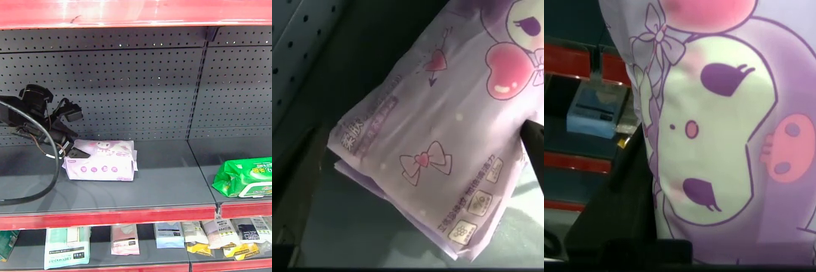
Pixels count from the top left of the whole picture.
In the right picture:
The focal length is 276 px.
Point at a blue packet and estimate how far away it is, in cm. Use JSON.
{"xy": [594, 107], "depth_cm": 70.4}
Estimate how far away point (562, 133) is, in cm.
69.8
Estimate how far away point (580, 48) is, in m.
0.336
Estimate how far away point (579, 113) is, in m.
0.687
